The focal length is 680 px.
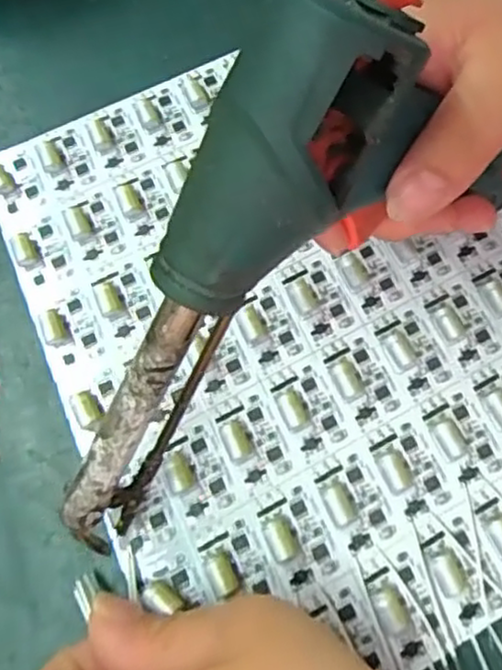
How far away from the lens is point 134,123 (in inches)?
11.35

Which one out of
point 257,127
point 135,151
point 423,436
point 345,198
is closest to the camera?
point 257,127

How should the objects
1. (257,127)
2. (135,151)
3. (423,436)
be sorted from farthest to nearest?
(135,151)
(423,436)
(257,127)

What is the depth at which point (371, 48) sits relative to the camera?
0.139m

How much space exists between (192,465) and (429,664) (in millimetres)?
98

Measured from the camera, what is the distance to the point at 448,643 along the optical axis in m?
0.241

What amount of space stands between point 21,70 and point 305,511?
22.6 cm

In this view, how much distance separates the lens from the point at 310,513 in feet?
0.826

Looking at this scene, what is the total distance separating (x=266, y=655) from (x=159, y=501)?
73 mm

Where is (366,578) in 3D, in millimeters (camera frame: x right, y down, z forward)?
(40, 77, 247)

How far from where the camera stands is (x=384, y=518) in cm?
25.0

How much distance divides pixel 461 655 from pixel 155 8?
0.941 ft

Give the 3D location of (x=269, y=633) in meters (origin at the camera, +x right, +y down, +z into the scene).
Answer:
(0.007, 0.075, 0.204)

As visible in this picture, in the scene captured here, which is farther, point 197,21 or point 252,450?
point 197,21

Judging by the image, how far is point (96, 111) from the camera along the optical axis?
0.962 ft

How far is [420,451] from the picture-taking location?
0.828 ft

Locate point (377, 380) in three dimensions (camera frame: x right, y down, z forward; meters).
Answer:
(0.048, 0.014, 0.258)

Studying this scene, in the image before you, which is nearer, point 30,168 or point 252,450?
point 252,450

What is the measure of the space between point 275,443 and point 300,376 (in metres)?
0.025

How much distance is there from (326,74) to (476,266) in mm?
144

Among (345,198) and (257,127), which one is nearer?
(257,127)

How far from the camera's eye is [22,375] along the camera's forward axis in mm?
274

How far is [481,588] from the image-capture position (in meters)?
0.243
